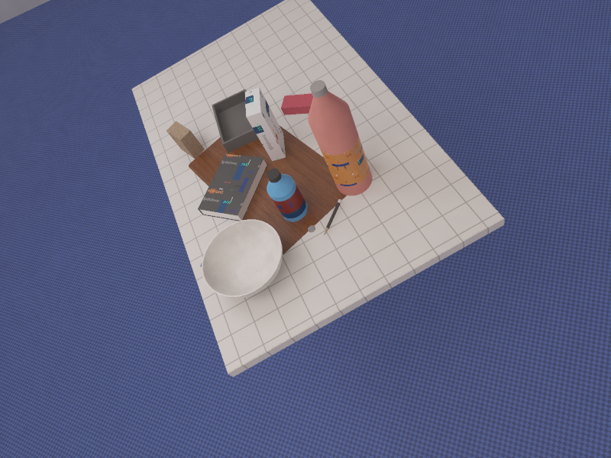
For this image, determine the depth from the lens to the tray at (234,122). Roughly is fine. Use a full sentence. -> Measured from the camera, the tray at (234,122) is 1.4 m away.
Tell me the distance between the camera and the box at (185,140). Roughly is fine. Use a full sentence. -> The camera is separated from the box at (185,140) by 1.3 m.
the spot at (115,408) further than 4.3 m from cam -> no
